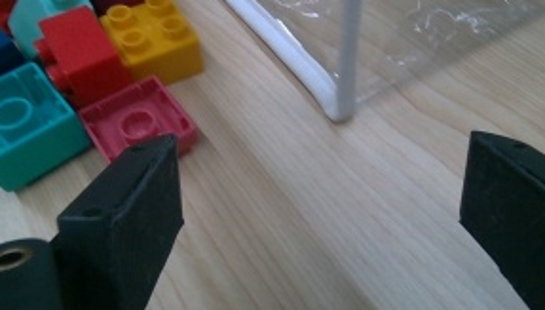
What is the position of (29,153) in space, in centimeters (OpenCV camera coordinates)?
(-8.1, -0.1, 14.1)

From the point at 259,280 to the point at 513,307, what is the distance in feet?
0.27

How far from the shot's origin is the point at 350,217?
0.15 meters

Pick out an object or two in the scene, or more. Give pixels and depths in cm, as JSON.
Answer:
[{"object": "teal hollow brick", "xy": [12, 122], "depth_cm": 14.3}, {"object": "pink brick", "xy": [139, 120], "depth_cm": 15.4}, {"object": "yellow brick", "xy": [149, 33], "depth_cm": 16.4}, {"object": "red block", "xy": [84, 50], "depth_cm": 14.4}]

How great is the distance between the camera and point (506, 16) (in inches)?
7.99

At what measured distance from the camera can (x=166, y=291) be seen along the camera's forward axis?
0.13 m

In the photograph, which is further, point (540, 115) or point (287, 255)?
point (540, 115)

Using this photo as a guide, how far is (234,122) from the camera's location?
0.544ft

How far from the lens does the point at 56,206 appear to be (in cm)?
14.7

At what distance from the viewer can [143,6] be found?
0.560 feet

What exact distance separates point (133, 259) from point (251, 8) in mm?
158

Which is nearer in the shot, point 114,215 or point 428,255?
point 114,215

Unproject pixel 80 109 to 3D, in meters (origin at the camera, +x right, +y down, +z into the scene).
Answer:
(-0.069, -0.017, 0.150)

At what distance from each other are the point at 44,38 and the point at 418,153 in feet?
0.48

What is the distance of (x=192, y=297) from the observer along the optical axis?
13.2 centimetres

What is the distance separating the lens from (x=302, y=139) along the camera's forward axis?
0.16m

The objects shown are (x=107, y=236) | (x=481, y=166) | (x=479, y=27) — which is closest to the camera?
(x=107, y=236)

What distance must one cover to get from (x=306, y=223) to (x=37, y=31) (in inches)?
5.00
